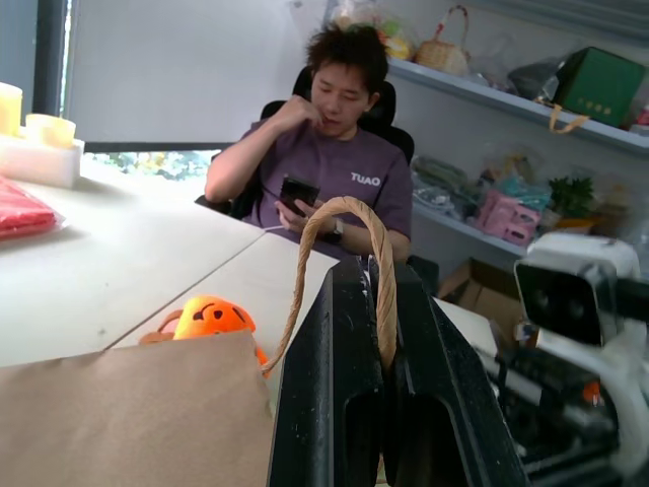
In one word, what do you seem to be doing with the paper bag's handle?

Gripping

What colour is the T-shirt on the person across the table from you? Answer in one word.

Purple

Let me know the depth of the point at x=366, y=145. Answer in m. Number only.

1.06

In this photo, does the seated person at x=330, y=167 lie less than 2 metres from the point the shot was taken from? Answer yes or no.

Yes.

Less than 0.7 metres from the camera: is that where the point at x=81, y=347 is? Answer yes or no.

Yes.

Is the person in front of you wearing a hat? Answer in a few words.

No, no hat.

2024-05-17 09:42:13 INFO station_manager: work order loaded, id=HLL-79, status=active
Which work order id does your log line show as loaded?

The loaded work order id is HLL-79.

